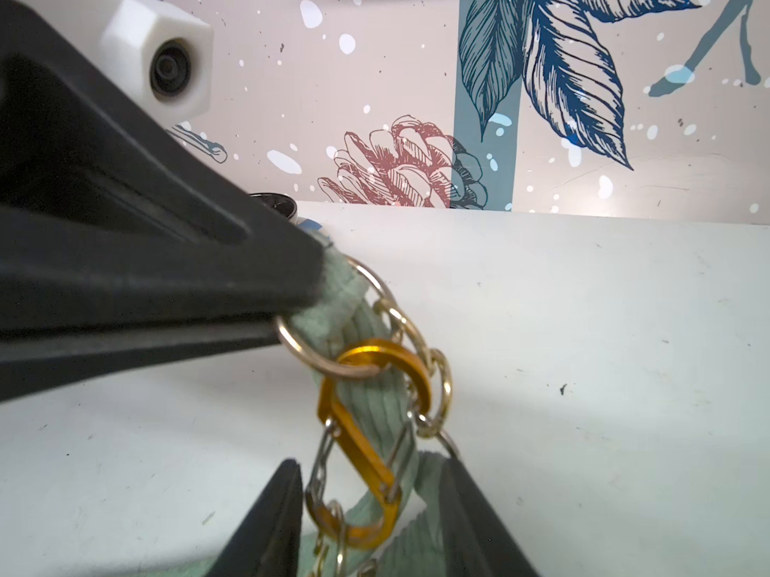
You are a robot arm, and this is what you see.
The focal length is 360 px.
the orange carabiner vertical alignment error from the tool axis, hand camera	up: 38 millimeters
